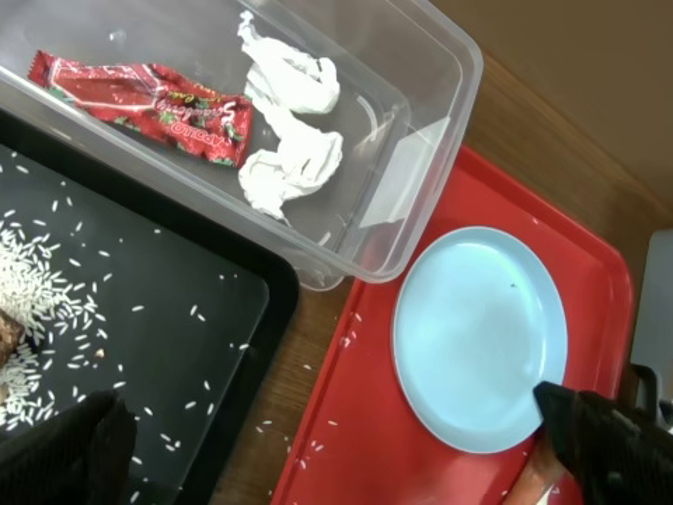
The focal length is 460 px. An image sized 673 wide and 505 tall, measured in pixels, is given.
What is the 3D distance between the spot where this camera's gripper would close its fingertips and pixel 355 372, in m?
0.258

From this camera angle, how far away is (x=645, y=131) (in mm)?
455

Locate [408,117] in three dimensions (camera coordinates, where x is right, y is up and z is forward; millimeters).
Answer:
(60, 112, 376)

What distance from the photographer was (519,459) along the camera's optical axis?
15.48 inches

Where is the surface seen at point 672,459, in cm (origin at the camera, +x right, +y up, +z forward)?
(4.9, -3.0, 6.4)

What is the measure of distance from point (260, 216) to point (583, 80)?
37.5 cm

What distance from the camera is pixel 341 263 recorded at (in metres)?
0.245

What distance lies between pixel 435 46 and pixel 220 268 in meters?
0.213

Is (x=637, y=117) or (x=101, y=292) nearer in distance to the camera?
(x=101, y=292)

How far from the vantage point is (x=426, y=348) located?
370 mm

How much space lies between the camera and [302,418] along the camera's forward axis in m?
0.328

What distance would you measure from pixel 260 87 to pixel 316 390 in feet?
0.733

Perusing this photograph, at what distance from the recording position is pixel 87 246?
290 mm

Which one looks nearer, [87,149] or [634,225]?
[87,149]

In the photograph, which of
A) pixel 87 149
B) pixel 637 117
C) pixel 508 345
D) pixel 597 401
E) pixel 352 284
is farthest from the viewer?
pixel 637 117

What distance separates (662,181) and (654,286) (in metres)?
0.125

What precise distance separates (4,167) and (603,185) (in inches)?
21.18

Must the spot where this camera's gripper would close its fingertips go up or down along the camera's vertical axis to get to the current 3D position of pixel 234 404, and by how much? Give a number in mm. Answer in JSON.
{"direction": "down", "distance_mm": 65}

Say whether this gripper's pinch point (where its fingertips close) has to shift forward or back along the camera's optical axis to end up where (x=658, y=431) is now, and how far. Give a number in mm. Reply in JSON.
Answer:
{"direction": "back", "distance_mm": 24}

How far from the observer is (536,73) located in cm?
44.9

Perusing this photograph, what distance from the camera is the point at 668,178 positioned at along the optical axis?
0.498 m

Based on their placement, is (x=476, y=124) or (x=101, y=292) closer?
(x=101, y=292)

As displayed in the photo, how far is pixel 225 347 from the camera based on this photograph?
1.027ft

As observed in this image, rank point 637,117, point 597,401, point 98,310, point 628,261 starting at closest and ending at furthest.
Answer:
1. point 597,401
2. point 98,310
3. point 637,117
4. point 628,261

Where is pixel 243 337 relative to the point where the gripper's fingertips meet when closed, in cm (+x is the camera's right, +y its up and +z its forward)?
(-6.7, -2.5, 22.3)

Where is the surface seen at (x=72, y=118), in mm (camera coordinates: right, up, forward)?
(-118, 60, 206)

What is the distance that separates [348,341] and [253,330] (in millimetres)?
74
